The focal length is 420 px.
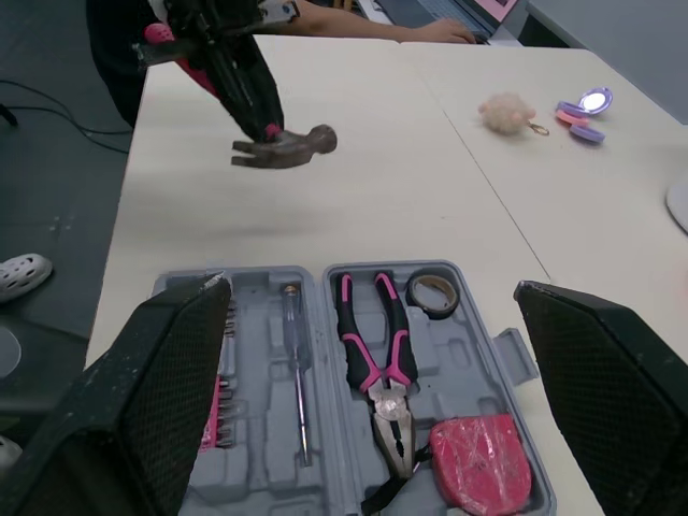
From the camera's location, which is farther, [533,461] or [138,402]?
[533,461]

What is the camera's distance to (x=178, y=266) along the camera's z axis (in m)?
0.35

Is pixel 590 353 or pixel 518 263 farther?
pixel 518 263

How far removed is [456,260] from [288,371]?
0.19m

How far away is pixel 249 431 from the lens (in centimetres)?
25.8

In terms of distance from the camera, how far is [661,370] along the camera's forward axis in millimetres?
61

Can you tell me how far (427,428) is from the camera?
0.28 meters

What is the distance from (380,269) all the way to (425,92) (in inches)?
15.27

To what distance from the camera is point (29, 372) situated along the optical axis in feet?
1.20

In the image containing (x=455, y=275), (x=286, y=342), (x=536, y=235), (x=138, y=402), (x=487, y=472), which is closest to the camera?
(x=138, y=402)

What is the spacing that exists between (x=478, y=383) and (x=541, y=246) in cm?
19.4

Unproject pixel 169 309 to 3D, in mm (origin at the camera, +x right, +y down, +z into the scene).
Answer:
(-30, 8, 71)

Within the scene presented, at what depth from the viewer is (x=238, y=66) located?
280 mm

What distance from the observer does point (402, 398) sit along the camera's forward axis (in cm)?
27.9

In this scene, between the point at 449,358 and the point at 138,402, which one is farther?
the point at 449,358

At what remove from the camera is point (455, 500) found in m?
0.24

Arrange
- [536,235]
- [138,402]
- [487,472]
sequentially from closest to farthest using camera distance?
1. [138,402]
2. [487,472]
3. [536,235]

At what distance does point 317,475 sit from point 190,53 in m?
0.28

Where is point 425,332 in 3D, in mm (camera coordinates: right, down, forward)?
(59, 53, 318)

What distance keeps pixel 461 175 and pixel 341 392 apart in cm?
32.1

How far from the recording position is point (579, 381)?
7.6cm

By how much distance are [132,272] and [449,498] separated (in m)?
0.29

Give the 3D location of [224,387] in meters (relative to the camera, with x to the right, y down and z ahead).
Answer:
(-0.078, 0.081, 0.272)
